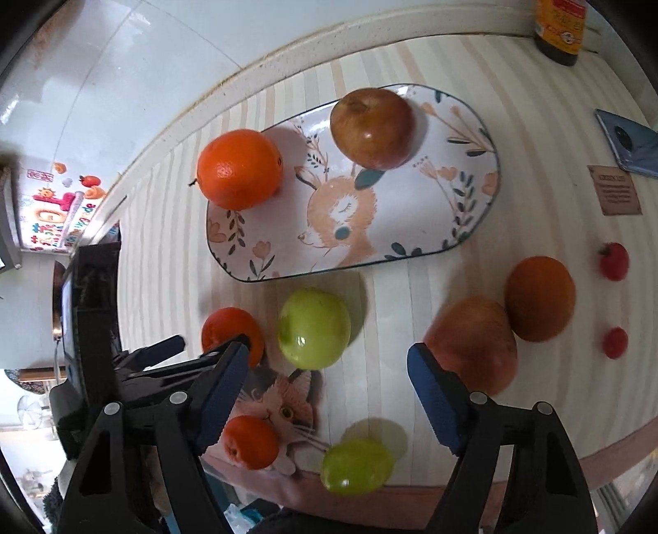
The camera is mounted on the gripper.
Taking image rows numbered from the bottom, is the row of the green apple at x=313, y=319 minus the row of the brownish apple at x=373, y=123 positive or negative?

negative

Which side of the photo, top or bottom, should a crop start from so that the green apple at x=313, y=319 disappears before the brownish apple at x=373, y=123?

bottom

